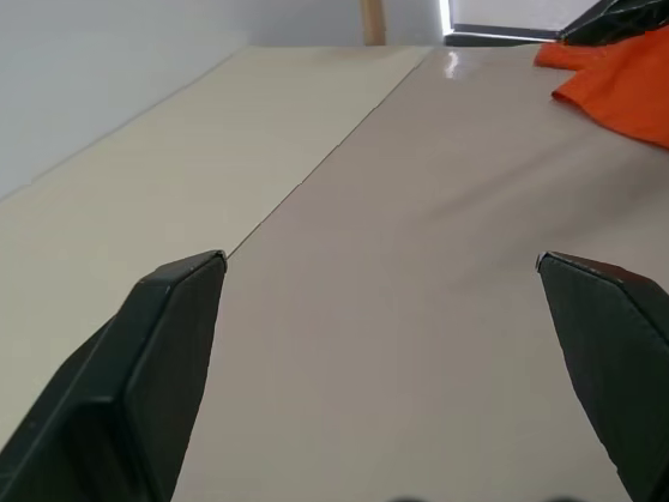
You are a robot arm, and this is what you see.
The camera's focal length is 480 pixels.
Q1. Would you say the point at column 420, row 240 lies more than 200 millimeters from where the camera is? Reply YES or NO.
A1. YES

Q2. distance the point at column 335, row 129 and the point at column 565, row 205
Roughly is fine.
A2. 261 millimeters

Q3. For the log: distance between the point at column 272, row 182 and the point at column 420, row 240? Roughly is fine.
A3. 169 millimeters

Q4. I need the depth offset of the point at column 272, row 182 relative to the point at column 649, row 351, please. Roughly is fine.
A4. 386 millimeters

